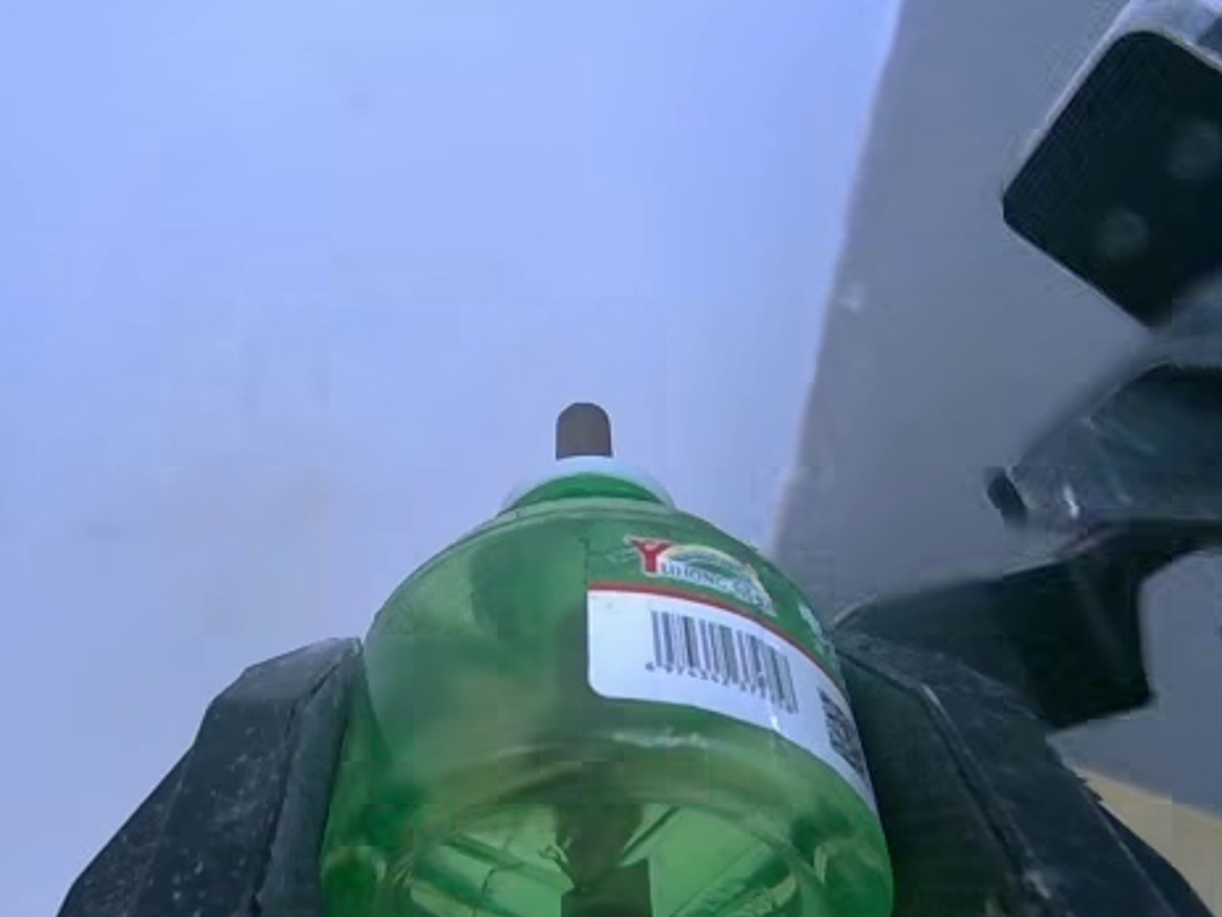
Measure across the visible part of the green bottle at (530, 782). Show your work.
Real span ≈ 4.0 cm
Edge pixels: (324, 837), (846, 698)
Apparent span = √((846 − 324)² + (837 − 698)²) = 540 px
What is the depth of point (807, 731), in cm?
7.2
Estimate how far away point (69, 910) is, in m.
0.065
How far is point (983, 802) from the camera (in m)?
0.068
